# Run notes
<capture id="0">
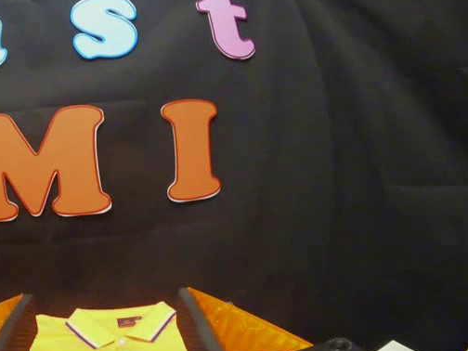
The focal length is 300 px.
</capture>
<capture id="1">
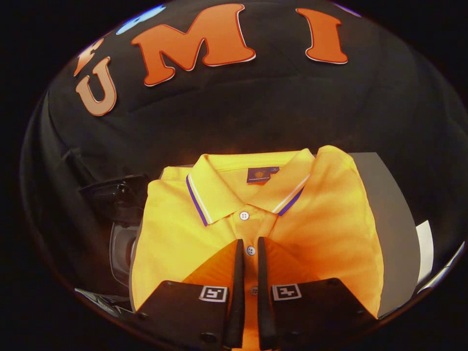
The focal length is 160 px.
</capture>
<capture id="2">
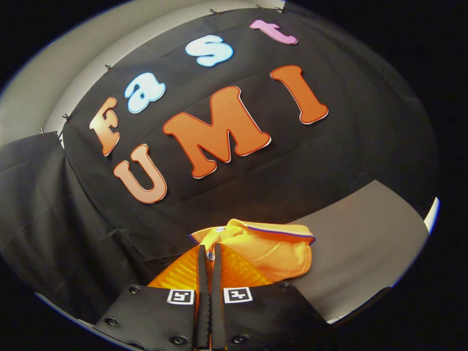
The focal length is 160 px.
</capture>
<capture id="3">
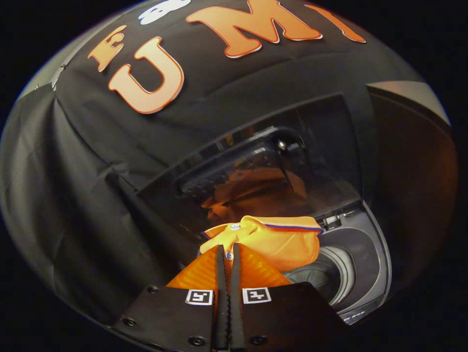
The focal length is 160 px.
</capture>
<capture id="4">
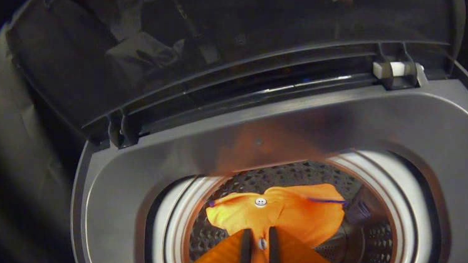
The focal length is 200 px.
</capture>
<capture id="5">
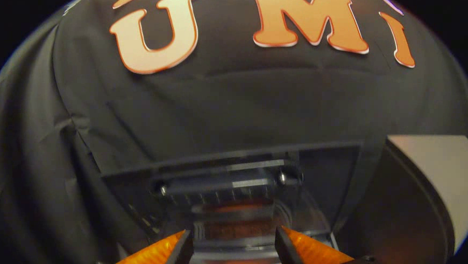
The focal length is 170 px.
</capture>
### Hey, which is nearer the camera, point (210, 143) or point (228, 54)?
Point (228, 54).

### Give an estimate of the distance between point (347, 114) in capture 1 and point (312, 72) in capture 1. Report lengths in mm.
About 263mm.

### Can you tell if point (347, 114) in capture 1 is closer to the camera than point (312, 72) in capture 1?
No.

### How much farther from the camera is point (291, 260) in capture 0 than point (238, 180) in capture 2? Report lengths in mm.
435mm.

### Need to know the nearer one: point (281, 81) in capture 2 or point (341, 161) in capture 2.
Point (281, 81) in capture 2.

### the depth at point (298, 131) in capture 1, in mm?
About 577mm.

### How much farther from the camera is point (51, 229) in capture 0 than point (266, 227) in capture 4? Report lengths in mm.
549mm.

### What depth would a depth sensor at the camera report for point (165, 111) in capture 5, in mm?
About 512mm.

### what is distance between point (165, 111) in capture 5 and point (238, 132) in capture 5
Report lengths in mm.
About 240mm.

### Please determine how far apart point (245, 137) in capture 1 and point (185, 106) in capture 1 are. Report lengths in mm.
About 275mm.

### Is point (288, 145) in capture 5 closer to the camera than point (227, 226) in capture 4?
No.

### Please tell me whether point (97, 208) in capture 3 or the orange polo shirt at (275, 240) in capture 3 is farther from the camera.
Point (97, 208) in capture 3.

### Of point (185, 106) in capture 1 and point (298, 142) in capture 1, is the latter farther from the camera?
Yes.

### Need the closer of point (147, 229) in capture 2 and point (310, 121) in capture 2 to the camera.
Point (310, 121) in capture 2.

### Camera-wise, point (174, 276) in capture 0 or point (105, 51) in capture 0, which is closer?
Point (105, 51) in capture 0.

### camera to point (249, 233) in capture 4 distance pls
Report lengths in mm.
About 122mm.

